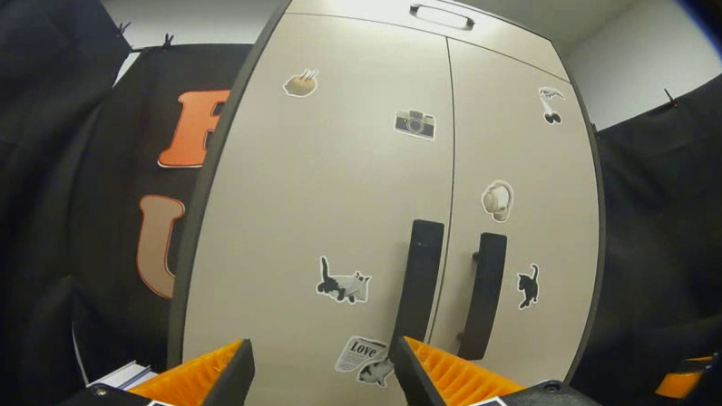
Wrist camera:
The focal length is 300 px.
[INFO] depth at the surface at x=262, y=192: 0.266m
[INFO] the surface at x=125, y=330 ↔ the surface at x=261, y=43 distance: 0.873m
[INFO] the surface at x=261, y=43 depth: 0.322m
